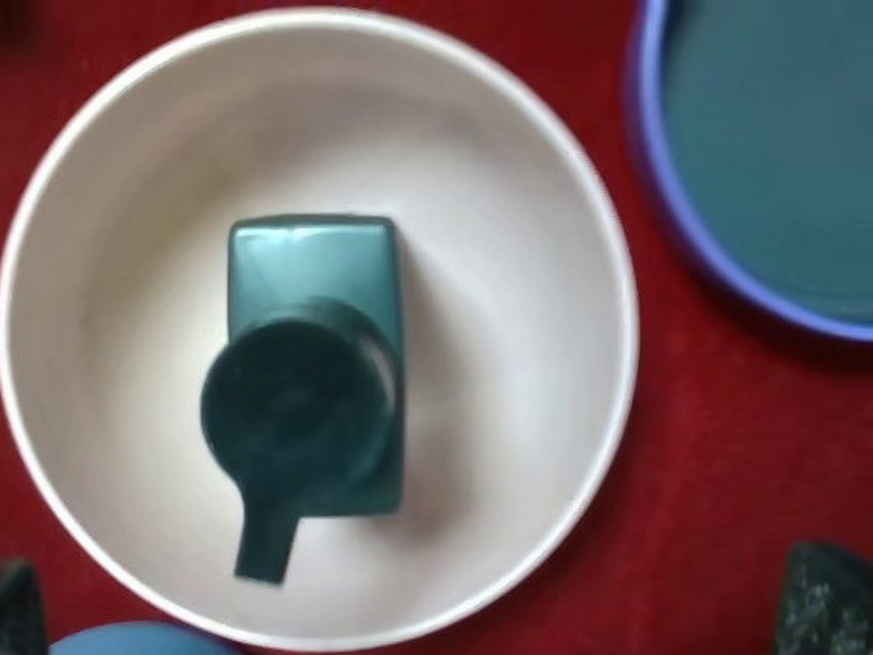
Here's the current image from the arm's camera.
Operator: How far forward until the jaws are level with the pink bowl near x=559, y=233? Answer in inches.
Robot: 5.3
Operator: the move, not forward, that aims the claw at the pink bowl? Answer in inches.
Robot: 1.9 right; 0.5 up
